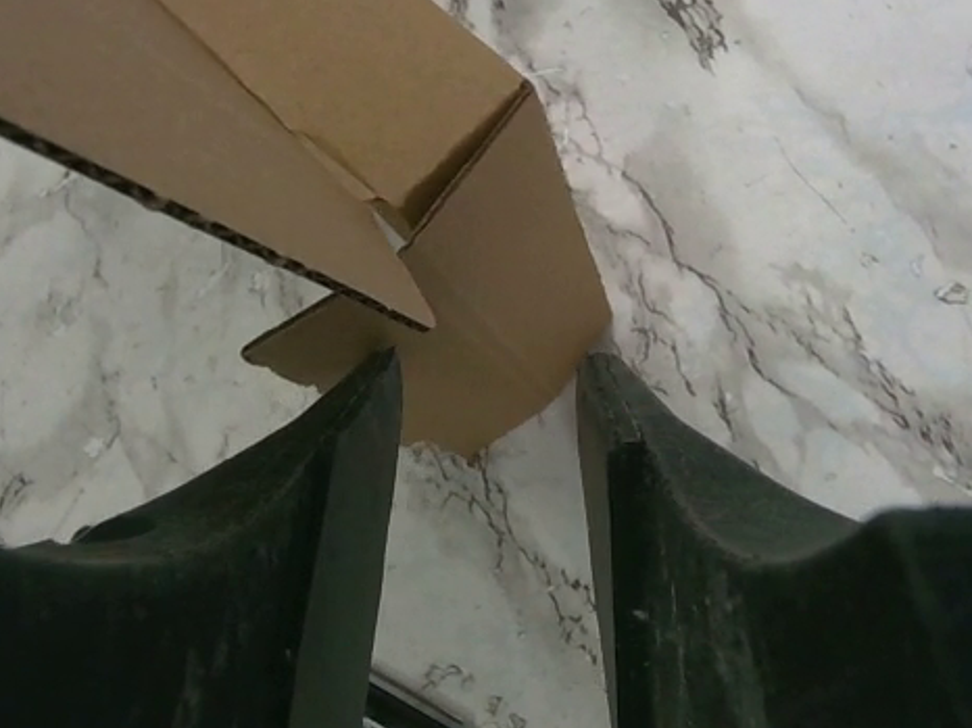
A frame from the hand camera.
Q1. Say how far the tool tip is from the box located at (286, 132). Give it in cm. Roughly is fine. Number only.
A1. 5

